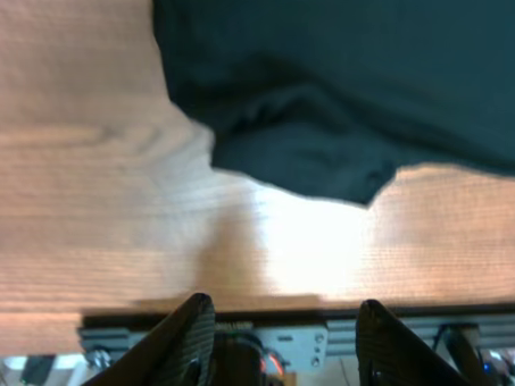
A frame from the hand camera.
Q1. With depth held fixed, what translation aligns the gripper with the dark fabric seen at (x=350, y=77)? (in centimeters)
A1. Adjust 5 centimetres to the right and 2 centimetres up.

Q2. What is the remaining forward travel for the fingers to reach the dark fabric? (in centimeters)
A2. The dark fabric: 22 centimetres.

